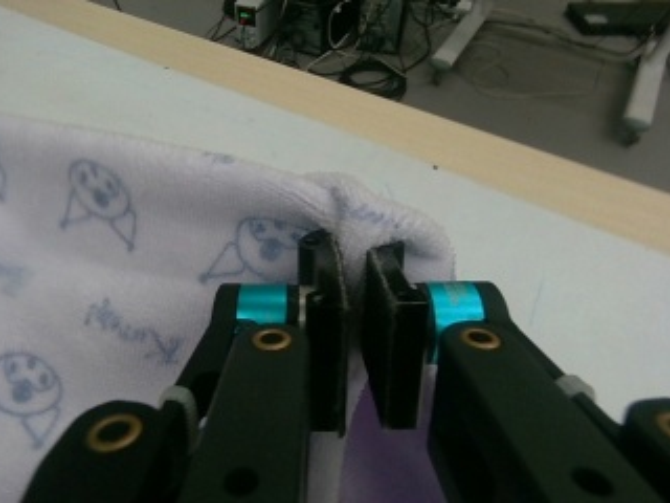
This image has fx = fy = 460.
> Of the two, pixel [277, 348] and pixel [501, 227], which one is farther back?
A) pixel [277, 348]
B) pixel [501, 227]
B) pixel [501, 227]
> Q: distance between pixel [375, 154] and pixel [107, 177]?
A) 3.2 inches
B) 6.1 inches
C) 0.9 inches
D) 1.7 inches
B) 6.1 inches
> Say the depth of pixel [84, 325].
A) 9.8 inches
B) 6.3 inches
B) 6.3 inches
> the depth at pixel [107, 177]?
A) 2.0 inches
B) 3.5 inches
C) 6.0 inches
C) 6.0 inches
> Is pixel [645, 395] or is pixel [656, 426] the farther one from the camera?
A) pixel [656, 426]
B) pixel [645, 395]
B) pixel [645, 395]
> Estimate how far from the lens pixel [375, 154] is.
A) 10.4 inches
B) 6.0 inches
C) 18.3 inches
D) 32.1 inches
A) 10.4 inches
